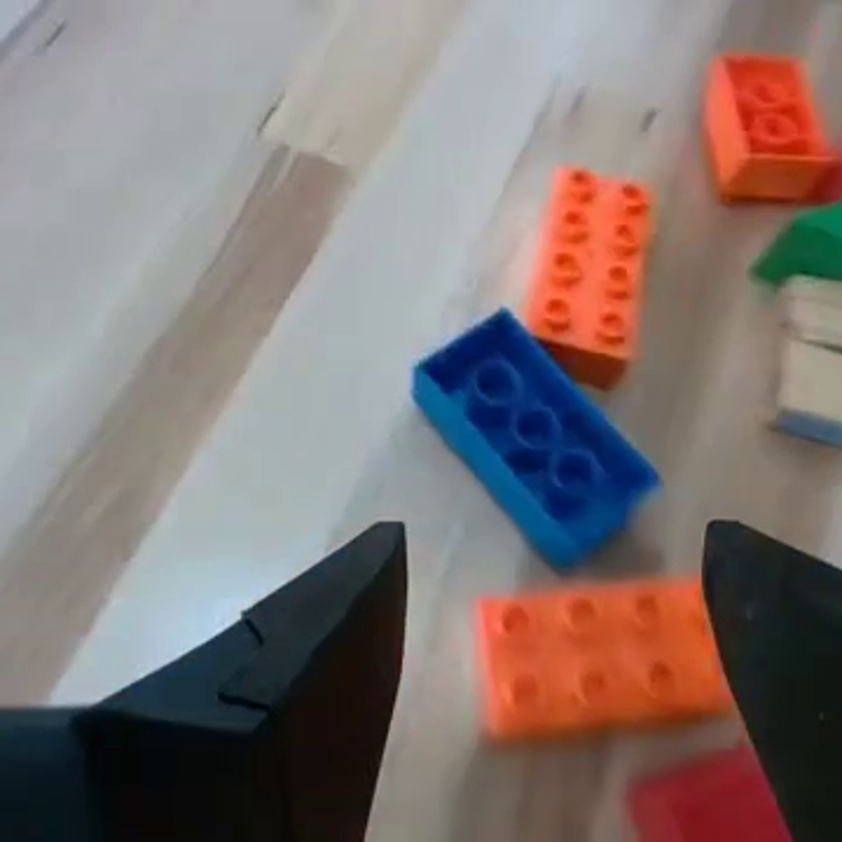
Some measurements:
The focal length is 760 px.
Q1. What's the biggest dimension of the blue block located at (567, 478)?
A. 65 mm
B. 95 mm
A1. A.

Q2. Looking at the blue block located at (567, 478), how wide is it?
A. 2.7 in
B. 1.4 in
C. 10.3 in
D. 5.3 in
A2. B.

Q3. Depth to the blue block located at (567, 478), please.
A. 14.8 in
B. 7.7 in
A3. B.

